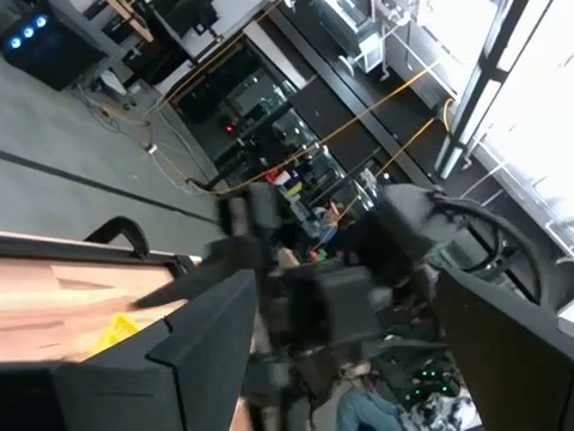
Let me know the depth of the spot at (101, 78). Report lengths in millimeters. 3869
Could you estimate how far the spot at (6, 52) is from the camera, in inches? 111.8
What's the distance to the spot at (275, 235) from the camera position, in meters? 0.275
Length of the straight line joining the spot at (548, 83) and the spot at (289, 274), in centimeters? 372.4
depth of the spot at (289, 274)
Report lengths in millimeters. 273
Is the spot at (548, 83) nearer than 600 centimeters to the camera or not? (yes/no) Yes.
